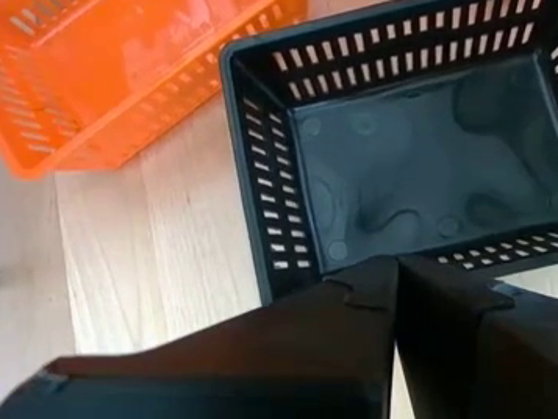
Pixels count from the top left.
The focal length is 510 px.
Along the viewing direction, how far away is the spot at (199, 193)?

10.2 inches

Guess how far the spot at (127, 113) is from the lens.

8.6 inches

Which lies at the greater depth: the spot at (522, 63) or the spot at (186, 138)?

the spot at (186, 138)

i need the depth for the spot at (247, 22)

8.2 inches

